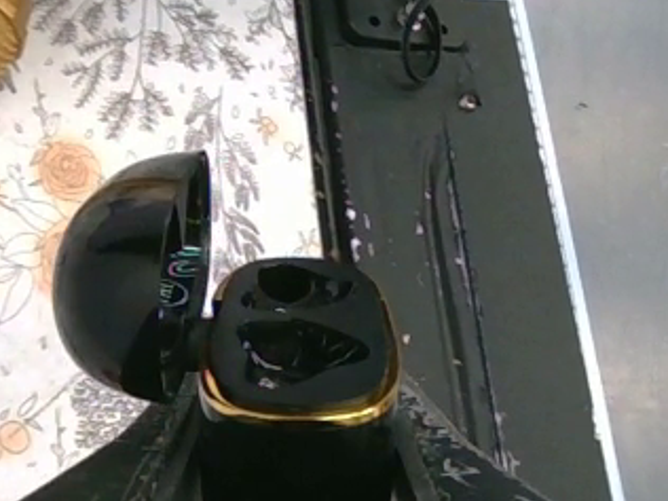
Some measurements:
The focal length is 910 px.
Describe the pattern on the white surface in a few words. Orange flowers and grey leafy sprigs
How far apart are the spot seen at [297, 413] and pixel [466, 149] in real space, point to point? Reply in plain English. That's roughly 15.1 inches.
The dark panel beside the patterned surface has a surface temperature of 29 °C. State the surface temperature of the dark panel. The dark panel's surface temperature is 29 °C.
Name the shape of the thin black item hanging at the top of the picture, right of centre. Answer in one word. Ring
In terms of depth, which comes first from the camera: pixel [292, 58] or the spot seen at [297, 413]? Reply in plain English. The spot seen at [297, 413] is nearer the lens.
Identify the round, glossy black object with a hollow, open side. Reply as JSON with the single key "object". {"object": "bowl or cup"}
